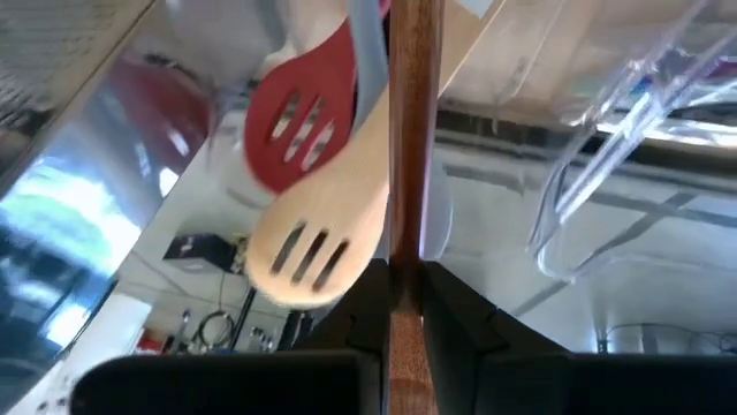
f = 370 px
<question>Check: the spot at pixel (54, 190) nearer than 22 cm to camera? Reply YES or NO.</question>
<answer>YES.</answer>
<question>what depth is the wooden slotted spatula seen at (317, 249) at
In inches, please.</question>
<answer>7.3</answer>
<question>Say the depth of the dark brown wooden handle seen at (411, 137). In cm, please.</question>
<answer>8.5</answer>
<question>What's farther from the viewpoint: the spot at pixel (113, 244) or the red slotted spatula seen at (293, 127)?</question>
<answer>red slotted spatula seen at (293, 127)</answer>
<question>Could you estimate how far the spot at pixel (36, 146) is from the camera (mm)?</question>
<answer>121</answer>
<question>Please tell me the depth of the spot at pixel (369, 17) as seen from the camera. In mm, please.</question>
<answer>141</answer>
